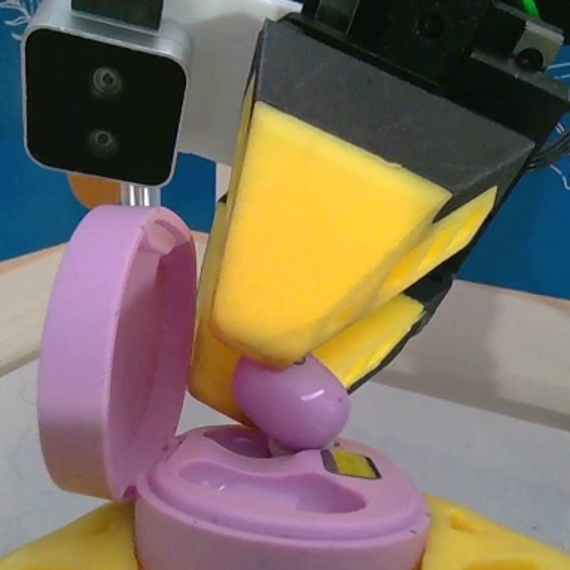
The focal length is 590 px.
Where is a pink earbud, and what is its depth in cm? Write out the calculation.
Location: (292, 404)
Edges: (239, 404), (349, 402)
Apparent size = sqrt((349 - 239)^2 + (404 - 402)^2) = 110 px
Actual size: about 1.8 cm
Distance = focal length * actual size / apparent size = 590 * 1.8 / 110 = 9.7 cm
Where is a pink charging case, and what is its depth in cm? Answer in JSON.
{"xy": [274, 535], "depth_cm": 6.2}
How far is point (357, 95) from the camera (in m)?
0.106
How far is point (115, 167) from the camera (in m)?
0.166
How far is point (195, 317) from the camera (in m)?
0.112
